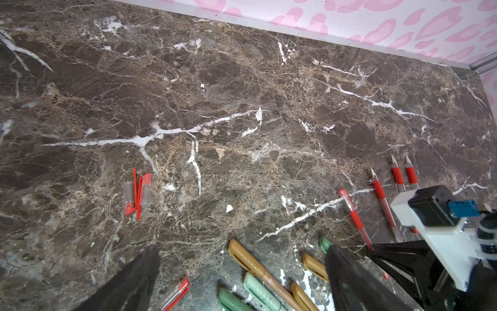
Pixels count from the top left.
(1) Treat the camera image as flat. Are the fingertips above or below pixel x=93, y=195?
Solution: below
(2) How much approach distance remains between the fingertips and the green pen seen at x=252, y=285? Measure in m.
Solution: 0.063
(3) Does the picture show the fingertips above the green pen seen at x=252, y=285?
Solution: yes
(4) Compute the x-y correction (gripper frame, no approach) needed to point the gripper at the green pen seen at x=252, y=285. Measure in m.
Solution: 0.012 right, then 0.147 down
